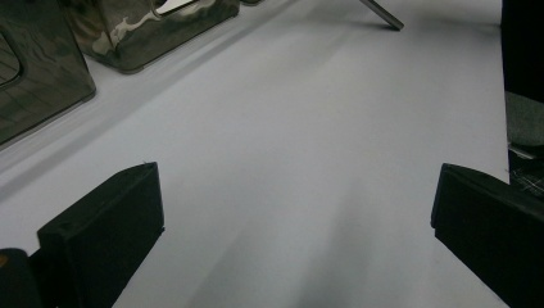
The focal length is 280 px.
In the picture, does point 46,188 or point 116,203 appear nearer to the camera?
point 116,203

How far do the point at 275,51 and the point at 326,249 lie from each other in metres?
0.182

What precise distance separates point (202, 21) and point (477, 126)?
244 mm

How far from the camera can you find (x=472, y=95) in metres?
0.241

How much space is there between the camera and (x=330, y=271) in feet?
0.431

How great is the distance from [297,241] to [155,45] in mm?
180

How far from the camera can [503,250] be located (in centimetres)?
6.4

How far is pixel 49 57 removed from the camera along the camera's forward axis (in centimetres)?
15.4

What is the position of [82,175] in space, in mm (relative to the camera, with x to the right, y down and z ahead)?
(-103, 11, 150)

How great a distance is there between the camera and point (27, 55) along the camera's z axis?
0.145 meters

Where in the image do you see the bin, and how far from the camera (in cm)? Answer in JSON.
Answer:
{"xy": [137, 32], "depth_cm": 19.6}

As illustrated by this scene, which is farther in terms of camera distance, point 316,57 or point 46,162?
point 316,57

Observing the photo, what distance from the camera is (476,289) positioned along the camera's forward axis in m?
0.133

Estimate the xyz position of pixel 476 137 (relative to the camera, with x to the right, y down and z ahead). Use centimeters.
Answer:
(15.2, -1.2, 20.5)

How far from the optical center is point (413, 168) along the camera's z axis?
0.179m

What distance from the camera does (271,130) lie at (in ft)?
0.616

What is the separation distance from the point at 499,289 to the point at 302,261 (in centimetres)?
8.1

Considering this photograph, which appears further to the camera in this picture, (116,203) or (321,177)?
(321,177)
